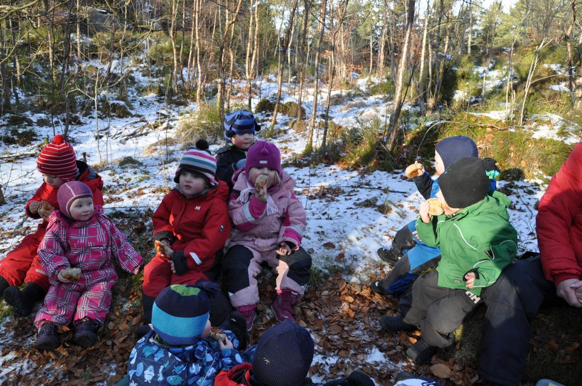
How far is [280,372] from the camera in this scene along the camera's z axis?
1529 millimetres

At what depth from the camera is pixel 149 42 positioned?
19750 mm

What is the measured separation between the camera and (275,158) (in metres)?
3.20

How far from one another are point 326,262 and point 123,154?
914 cm

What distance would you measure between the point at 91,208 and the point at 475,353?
3.55 meters

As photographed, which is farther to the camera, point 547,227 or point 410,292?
point 410,292

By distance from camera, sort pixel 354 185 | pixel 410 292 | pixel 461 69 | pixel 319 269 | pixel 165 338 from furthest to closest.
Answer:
pixel 461 69 → pixel 354 185 → pixel 319 269 → pixel 410 292 → pixel 165 338

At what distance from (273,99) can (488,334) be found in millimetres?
13582

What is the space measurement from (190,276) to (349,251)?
2.00 metres

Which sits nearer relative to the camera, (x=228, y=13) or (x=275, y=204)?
(x=275, y=204)

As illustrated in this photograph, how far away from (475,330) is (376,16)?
2840 centimetres

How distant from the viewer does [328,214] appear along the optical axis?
192 inches

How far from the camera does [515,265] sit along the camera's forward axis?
249cm

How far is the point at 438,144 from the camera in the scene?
327 centimetres

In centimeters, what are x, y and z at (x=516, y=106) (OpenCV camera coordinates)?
(485, -186, 699)

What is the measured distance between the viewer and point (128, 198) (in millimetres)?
5793

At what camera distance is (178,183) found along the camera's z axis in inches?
126

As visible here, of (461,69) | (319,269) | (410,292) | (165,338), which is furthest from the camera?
(461,69)

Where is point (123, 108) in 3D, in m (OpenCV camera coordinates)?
(-7.64, -3.85, 14.84)

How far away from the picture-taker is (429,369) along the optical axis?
8.51 ft

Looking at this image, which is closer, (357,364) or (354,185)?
(357,364)

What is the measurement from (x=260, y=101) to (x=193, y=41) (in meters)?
7.82

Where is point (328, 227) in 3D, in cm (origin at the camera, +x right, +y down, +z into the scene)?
(51, 48, 445)
